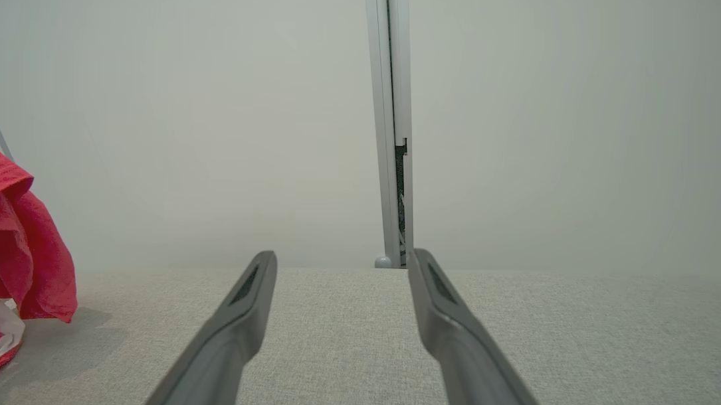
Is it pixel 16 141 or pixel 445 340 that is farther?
pixel 16 141

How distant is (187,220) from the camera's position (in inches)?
30.92

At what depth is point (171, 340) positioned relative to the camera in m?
0.327

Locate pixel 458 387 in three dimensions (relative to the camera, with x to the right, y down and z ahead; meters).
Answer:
(0.021, 0.039, 0.067)

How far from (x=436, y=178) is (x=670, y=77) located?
408mm

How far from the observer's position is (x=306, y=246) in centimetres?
76.5

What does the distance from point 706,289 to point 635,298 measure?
0.290 ft

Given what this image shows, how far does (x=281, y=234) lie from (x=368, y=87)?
377 mm

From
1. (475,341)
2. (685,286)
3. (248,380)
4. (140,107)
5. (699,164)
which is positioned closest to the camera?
(475,341)

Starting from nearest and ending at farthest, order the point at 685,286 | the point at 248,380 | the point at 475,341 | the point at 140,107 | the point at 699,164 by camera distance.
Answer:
the point at 475,341 < the point at 248,380 < the point at 685,286 < the point at 699,164 < the point at 140,107

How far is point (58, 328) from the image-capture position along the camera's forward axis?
36.5 cm

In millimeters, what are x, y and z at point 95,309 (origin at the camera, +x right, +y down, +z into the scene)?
(-357, 144, 402)

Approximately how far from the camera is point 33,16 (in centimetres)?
66.9

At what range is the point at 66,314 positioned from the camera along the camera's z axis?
335 mm

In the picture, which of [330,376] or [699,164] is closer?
[330,376]

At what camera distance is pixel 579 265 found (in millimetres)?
690

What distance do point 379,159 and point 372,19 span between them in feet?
0.814

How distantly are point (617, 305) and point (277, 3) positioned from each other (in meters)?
0.688

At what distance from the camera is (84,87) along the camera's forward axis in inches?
27.82

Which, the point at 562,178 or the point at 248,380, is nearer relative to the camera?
the point at 248,380

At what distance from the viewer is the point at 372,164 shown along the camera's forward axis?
0.689 m

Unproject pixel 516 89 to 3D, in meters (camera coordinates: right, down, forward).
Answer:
(0.275, -0.199, 0.612)

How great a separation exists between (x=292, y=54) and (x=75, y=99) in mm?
533
